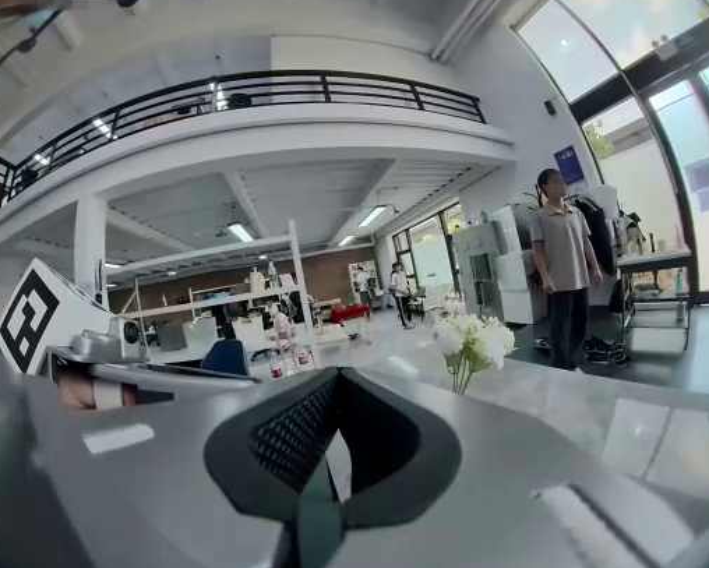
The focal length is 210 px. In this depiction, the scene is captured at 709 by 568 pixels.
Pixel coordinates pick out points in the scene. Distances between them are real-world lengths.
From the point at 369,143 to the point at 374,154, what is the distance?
0.583 feet

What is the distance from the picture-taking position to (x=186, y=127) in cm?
120.6

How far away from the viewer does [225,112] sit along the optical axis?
130.2 cm

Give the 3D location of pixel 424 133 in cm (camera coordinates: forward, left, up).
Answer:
(197.6, -80.9, 166.6)

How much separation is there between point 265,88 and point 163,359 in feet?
9.72

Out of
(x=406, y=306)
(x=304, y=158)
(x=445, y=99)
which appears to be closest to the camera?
(x=304, y=158)

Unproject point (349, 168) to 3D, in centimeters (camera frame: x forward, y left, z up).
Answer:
(265.0, 5.7, 158.7)

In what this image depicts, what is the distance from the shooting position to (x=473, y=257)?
3.17m

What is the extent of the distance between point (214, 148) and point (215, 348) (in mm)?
1643

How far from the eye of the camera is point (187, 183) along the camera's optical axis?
6.502 feet

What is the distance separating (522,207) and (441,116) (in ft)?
5.58

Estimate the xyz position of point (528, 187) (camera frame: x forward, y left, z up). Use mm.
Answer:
(2394, -2527, 1333)

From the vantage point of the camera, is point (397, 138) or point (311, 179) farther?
point (311, 179)

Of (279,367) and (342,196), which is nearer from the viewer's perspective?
(279,367)

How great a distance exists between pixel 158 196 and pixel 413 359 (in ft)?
10.87

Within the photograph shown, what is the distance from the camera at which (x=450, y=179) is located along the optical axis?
11.854 ft

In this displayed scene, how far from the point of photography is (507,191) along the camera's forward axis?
2747 mm

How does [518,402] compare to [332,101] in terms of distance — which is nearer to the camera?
[518,402]

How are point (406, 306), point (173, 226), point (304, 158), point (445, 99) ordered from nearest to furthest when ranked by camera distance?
point (304, 158) < point (445, 99) < point (173, 226) < point (406, 306)

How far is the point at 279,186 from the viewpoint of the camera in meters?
2.70

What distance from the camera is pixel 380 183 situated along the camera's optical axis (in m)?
2.89

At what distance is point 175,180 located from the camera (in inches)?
55.96

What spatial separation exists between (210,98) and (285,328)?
2617mm
